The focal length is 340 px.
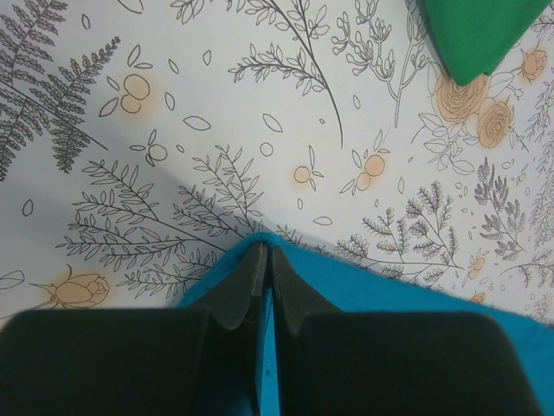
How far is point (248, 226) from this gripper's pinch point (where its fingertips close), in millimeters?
16

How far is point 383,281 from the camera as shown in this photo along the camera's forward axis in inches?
8.16

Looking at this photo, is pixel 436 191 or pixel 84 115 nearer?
pixel 84 115

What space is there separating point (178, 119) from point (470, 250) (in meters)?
0.21

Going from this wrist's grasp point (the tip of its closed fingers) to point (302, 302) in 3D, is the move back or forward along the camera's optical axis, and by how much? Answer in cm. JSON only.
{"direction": "back", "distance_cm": 6.7}

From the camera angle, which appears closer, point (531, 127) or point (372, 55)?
point (372, 55)

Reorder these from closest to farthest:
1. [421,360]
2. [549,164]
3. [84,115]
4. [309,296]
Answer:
[421,360]
[309,296]
[84,115]
[549,164]

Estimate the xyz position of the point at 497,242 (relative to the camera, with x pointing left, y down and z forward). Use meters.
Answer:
(-0.166, 0.023, 0.246)

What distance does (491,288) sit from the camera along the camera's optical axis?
267mm

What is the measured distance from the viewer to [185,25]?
11.8 cm

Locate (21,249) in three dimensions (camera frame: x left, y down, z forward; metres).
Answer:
(0.091, 0.014, 0.123)

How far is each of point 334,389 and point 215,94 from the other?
0.12m

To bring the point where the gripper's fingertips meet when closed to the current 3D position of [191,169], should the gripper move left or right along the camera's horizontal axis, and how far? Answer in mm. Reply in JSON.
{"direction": "left", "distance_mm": 30}

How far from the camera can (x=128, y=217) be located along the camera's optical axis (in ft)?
0.44

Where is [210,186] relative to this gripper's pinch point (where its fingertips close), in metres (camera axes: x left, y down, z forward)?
(0.024, -0.028, -0.006)

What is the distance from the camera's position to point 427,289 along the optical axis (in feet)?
0.76

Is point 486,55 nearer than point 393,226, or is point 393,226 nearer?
point 486,55

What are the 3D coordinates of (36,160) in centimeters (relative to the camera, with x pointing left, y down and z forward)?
(8.0, -1.7, 11.5)

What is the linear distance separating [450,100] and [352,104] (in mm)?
63

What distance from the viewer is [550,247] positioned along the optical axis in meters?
0.28

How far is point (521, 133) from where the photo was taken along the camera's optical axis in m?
0.21

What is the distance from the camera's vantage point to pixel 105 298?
0.466ft

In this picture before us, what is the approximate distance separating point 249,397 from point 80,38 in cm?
11.6

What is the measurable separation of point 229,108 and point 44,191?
0.242 ft

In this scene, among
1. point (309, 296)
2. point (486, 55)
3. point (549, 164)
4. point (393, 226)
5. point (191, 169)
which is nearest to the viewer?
point (309, 296)

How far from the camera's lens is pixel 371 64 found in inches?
6.00

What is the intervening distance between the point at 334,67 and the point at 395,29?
3.5 cm
